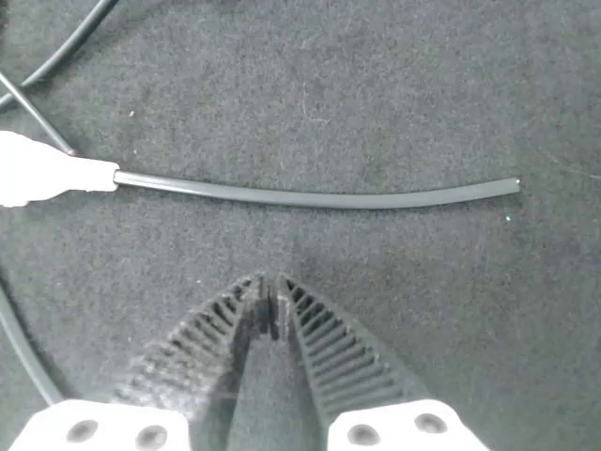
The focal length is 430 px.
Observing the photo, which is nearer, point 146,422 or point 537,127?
point 146,422

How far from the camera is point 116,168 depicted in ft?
0.467

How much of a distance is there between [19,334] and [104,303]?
0.099 feet

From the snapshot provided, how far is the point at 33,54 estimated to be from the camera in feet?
0.487

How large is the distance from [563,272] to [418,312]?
0.146 feet

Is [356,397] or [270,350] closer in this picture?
[356,397]

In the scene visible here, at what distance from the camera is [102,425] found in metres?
0.071

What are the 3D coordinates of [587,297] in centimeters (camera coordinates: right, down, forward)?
(8.6, 2.3, 12.6)

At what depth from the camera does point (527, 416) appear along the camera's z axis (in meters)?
0.125

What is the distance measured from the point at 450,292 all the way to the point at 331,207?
44 mm

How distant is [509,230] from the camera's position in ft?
0.427

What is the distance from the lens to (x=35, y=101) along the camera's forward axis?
147 millimetres

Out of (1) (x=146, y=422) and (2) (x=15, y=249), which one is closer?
(1) (x=146, y=422)

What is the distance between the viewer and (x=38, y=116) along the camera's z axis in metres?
0.146

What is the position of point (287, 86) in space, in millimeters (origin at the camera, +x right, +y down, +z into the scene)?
(-2, -43, 140)

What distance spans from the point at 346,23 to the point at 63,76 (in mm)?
97

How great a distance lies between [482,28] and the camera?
13.6 cm

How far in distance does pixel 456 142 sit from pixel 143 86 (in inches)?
4.10

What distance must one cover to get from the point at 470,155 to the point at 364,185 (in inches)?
1.33

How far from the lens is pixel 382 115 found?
0.448 feet

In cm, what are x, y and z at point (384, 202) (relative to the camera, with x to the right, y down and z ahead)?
(2.8, -0.5, 13.4)
